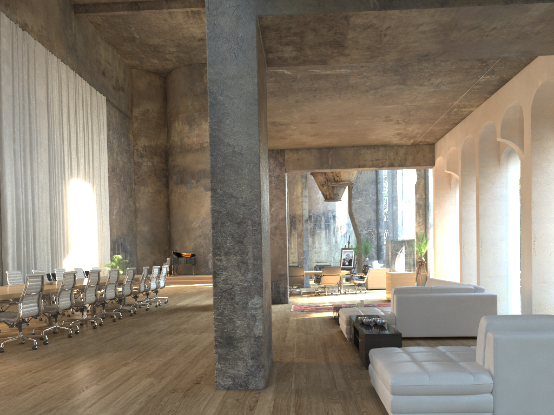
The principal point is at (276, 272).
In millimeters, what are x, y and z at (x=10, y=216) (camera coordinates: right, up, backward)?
(-8076, 1675, -14381)

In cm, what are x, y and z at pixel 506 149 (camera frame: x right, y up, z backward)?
(411, 219, -852)

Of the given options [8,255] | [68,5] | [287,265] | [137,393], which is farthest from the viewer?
[68,5]

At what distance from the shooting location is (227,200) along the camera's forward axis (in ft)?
13.7

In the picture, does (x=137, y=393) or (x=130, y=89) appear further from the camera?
(x=130, y=89)

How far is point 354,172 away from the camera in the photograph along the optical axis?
16119 mm

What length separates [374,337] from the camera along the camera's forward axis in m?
4.82

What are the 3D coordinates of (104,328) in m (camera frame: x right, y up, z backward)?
(-3.00, -0.99, -8.28)

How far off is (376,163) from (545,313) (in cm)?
600

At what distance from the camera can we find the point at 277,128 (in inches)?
390

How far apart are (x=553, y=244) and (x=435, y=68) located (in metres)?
3.05

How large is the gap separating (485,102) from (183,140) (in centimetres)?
1974

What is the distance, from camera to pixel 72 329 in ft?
26.8

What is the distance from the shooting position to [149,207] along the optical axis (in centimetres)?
2624

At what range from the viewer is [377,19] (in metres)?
4.23

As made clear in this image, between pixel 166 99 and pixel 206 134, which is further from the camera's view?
pixel 166 99

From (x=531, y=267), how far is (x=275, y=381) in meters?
4.52

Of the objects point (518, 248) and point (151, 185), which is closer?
point (151, 185)

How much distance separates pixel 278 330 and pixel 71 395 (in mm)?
3853

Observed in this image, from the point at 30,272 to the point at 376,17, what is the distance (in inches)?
565

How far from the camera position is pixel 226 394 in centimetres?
406

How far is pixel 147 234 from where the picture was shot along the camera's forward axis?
2619 centimetres

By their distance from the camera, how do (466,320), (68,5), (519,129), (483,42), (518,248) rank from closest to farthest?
(483,42) → (466,320) → (519,129) → (68,5) → (518,248)
